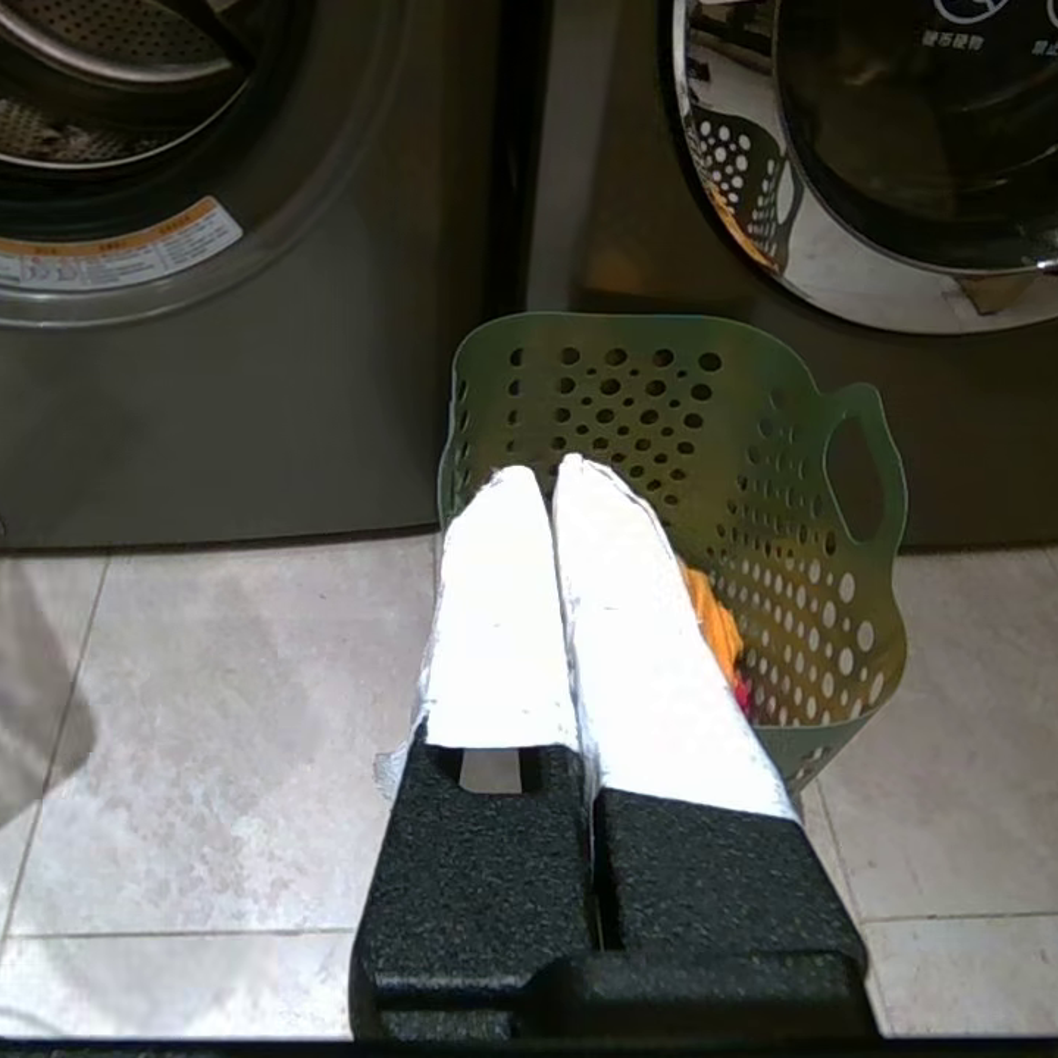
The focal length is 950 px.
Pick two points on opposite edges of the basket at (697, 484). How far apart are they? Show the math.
True span ≈ 39.4 cm
Endpoints: (484, 324), (904, 641)
Span in pixels = √((904 − 484)² + (641 − 324)²) = 526 px
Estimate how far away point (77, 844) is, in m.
0.783
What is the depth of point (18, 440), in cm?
86.4
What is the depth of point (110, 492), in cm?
92.3
